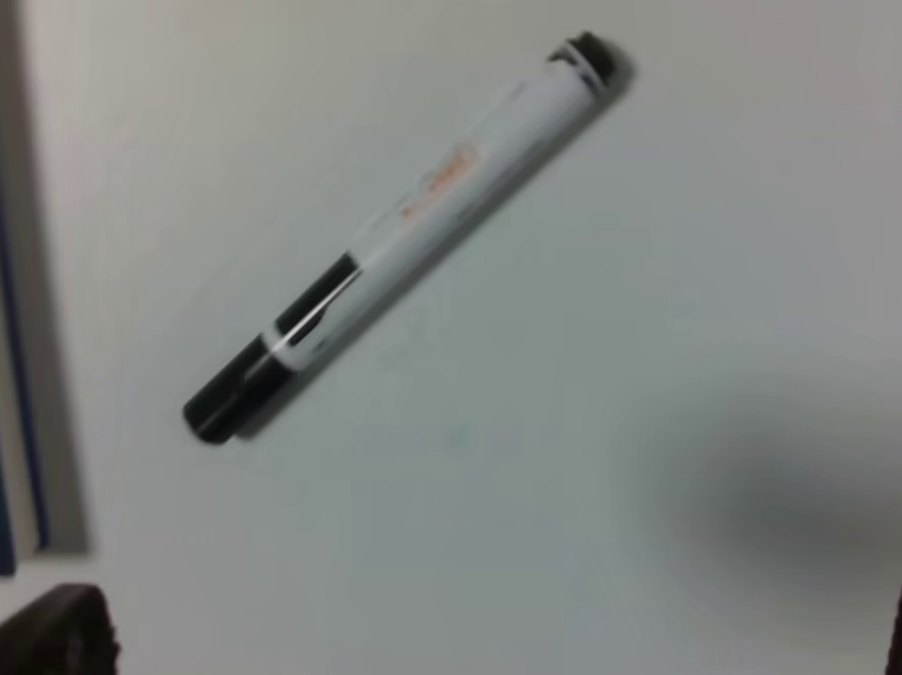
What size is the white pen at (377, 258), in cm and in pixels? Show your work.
Real size ≈ 14.3 cm
Edges: (192, 426), (608, 49)
Size in pixels = √((608 − 192)² + (426 − 49)²) = 561 px
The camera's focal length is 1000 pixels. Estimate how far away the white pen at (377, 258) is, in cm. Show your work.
Distance = focal length × real size / size in pixels = 1000 × 14.3 / 561 = 25.5 cm
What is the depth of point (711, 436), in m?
0.275
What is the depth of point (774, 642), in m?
0.287
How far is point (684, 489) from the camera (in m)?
0.278
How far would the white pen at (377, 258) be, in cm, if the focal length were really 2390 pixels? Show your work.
Distance = focal length × real size / size in pixels = 2390 × 14.3 / 561 = 60.9 cm
